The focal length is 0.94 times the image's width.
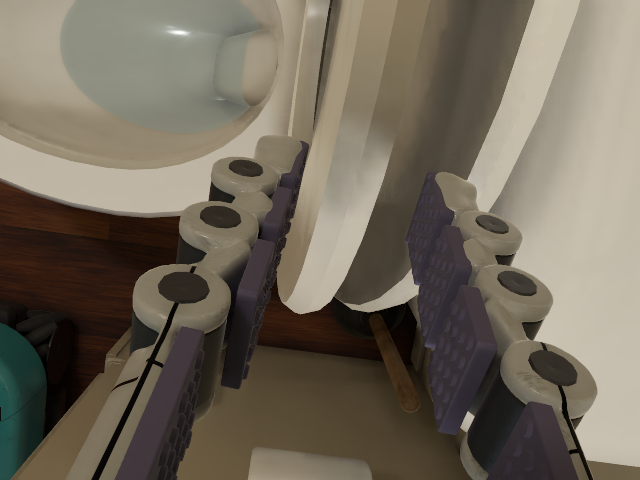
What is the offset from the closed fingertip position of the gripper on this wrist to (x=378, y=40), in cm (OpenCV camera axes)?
(0.6, -4.9, 1.0)

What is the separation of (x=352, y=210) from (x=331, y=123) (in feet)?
0.10

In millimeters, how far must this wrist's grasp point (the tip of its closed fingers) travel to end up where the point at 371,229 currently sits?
156

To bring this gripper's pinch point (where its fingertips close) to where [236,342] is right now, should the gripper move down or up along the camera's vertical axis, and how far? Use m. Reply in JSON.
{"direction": "down", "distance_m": 0.021}

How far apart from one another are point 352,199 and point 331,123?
1.08 inches

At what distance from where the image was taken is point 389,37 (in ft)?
0.52

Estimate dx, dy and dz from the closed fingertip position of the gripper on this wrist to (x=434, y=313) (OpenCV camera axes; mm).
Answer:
(15, 19, -21)

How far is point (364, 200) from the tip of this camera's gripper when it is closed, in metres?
0.04

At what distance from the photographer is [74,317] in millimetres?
1078

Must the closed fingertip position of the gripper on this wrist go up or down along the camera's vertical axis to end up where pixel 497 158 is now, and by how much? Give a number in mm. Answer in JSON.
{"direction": "up", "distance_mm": 21}

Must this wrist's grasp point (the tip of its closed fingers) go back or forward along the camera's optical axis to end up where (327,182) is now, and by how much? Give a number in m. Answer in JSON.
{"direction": "forward", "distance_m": 0.040}

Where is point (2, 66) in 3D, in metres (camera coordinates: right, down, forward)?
(-0.363, -0.199, 0.690)

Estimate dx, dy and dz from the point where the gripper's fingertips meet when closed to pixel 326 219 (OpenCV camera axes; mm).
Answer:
(-7, -3, 51)

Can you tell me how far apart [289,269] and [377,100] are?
15.1 cm

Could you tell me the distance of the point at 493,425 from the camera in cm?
9.8

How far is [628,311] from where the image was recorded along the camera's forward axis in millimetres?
252

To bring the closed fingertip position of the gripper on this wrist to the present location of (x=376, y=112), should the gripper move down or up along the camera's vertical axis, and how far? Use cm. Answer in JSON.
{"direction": "up", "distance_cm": 3.2}

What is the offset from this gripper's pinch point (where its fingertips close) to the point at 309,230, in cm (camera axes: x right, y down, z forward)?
(-1.3, 0.0, 7.5)

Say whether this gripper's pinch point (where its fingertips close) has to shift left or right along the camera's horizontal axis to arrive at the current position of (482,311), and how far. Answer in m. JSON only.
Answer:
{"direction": "right", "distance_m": 0.020}

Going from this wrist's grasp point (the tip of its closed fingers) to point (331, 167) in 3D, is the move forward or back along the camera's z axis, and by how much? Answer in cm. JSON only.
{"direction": "forward", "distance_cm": 3.5}
